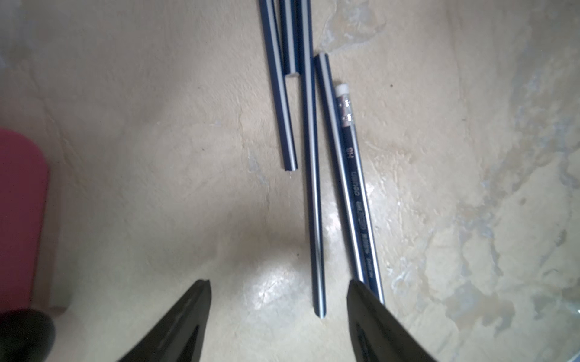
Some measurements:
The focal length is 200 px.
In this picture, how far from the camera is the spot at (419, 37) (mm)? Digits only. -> 101
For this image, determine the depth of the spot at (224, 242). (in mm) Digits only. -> 108
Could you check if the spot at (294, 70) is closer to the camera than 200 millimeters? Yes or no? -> Yes
